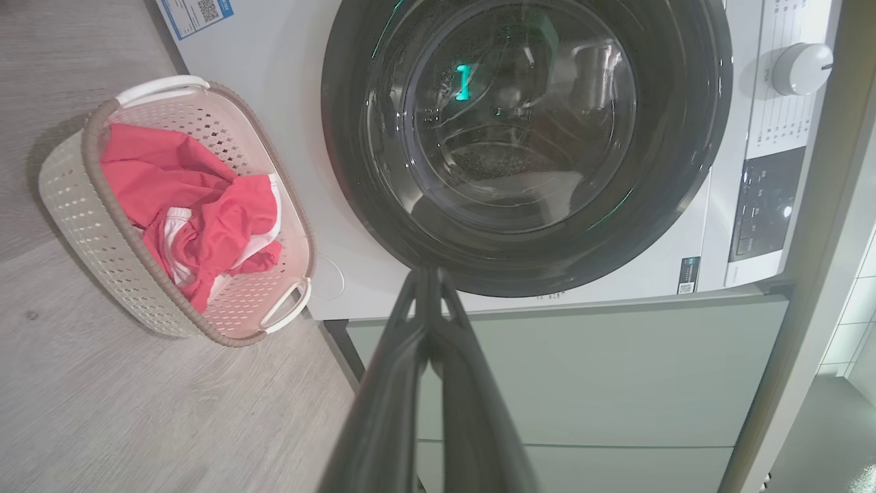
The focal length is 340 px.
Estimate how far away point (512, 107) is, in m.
0.47
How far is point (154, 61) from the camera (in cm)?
48.1
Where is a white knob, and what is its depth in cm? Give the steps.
Location: (801, 68)
Edges: (800, 42), (800, 95)
Size in pixels = 95 - 42 = 53 px
Physical size ~ 5.8 cm
Depth = focal length * physical size / size in pixels = 340 * 5.8 / 53 = 37.2 cm
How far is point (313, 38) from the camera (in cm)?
44.1
